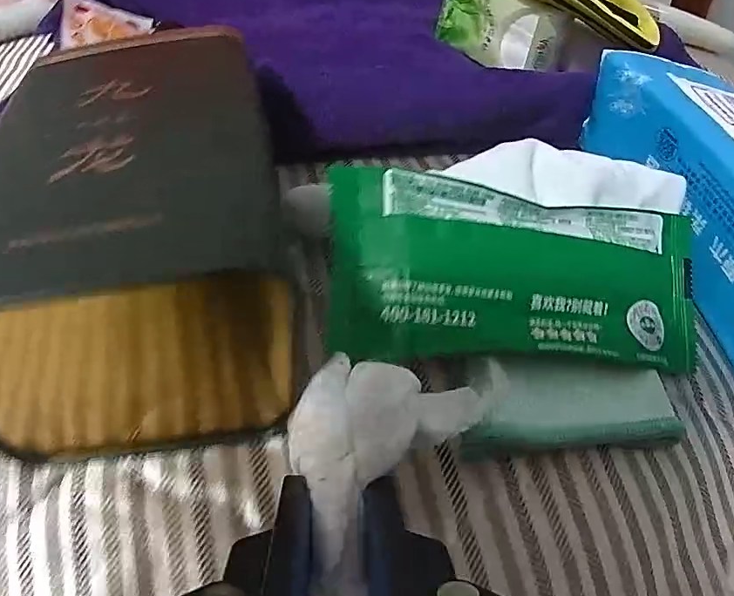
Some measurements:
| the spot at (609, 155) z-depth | 220 millimeters. |
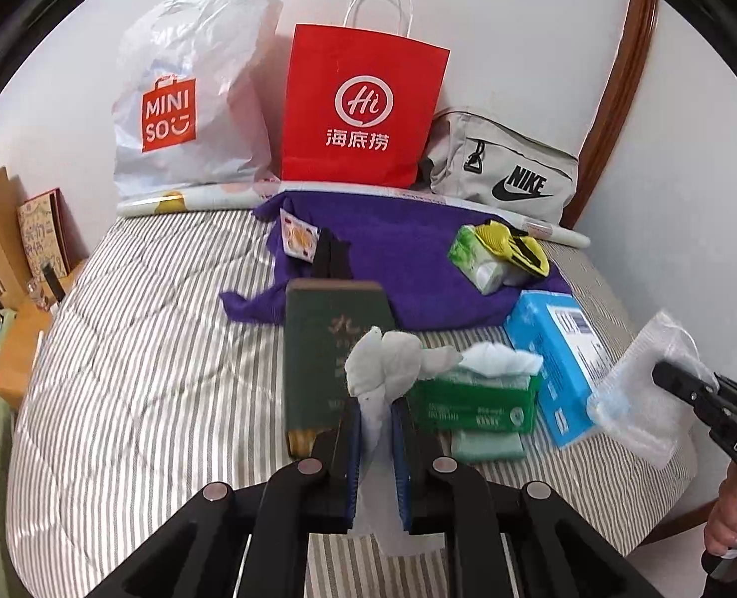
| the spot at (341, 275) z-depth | 322 millimeters. |
